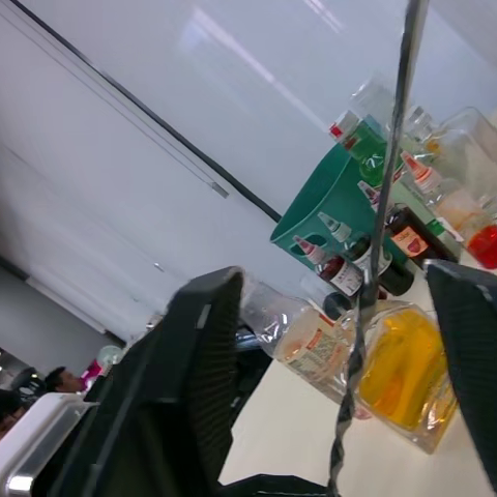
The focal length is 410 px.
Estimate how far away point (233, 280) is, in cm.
9.0
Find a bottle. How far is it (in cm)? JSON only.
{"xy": [487, 242], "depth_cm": 40.4}
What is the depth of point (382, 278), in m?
0.510
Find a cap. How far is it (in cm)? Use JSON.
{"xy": [347, 123], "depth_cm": 51.2}
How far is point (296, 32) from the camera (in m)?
0.877
